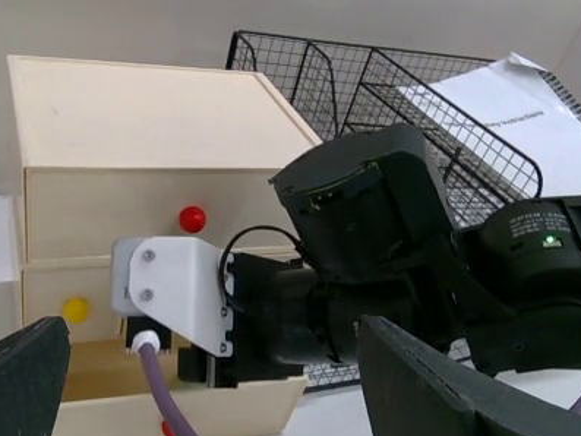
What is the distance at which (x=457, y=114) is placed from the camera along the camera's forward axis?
66.4cm

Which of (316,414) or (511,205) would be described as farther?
(316,414)

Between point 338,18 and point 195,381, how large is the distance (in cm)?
59.1

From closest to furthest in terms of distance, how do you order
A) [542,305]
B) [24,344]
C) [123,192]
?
[24,344] < [542,305] < [123,192]

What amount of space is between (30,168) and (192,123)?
0.445 feet

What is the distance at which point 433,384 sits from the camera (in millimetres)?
96

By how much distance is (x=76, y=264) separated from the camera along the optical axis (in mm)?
384

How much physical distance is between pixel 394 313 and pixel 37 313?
26.5 centimetres

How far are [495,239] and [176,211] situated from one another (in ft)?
0.698

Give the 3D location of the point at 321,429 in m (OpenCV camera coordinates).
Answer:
(0.029, 0.199, 0.528)

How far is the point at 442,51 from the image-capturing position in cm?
88.0

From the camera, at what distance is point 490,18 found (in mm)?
881

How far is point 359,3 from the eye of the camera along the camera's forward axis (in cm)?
77.5

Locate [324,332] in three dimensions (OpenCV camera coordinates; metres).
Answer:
(0.017, 0.060, 0.299)

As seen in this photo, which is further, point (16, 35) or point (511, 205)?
point (16, 35)

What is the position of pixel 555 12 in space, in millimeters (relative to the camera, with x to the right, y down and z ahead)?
(393, -305, 924)

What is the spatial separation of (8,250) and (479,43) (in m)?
0.720

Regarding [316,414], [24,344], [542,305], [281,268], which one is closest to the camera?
[24,344]

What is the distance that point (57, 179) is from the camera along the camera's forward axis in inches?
13.50

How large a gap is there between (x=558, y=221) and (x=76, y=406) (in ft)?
1.059

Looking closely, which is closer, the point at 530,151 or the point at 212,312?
the point at 212,312

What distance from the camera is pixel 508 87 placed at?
28.59 inches

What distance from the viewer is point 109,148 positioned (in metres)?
0.371
